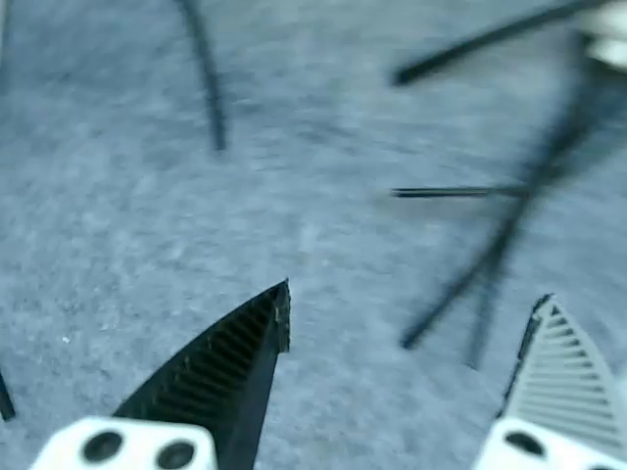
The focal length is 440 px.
Q1. Depth check: which is nearer the camera, the spot at pixel (572, 339) or the spot at pixel (322, 255)?
A1. spot at pixel (572, 339)

Q2. Please tell me the depth of the spot at pixel (500, 277) as seen from the camera. Use cm. No need to be exact. Leave out the unit.
A2. 18

Q3. Tell me the distance from the camera to the spot at pixel (443, 434). Use cm. No need to be exact. Leave out the unit.
A3. 19

Q4. Give me the range from the camera to the spot at pixel (448, 202). Use cm. No need to be exact. Leave out the unit.
A4. 17

Q5. In this picture, how far from the camera is the spot at pixel (413, 97)? Use cm. No need to be exact. Leave out the unit.
A5. 17

Q6. Can you estimate how far the spot at pixel (443, 434) is from the spot at pixel (572, 339)? Use cm. No need to be exact. Leave out the unit.
A6. 11

Q7. Can you tell how far the spot at pixel (511, 94) is from the camera? Use cm. No need to be exact. Leave out the unit.
A7. 17

Q8. If I drew a straight line from the spot at pixel (500, 277) to the spot at pixel (448, 202), how long would it be? Use cm. No need to be exact. Leave out the unit.
A8. 4

